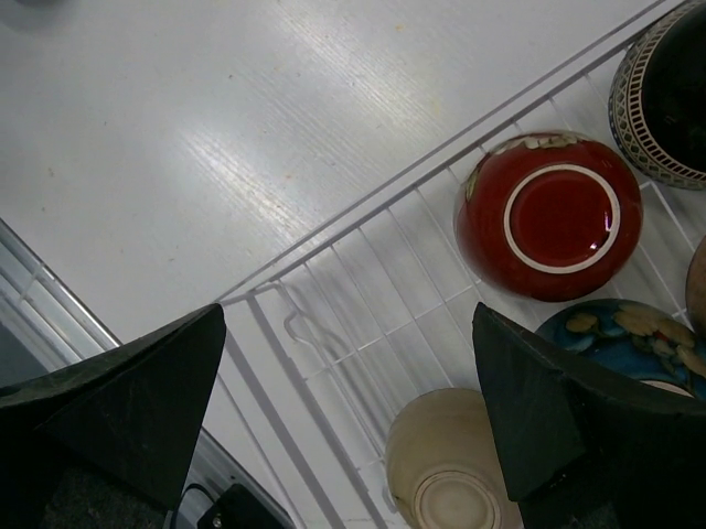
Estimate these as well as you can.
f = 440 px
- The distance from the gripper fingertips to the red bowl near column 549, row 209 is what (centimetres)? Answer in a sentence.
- The distance from the fingertips to the red bowl near column 549, row 209 is 14.4 centimetres.
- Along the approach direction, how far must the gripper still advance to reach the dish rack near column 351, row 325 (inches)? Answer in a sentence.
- Depth-wise, along the approach, the dish rack near column 351, row 325 lies in front of the fingers by 4.8 inches.
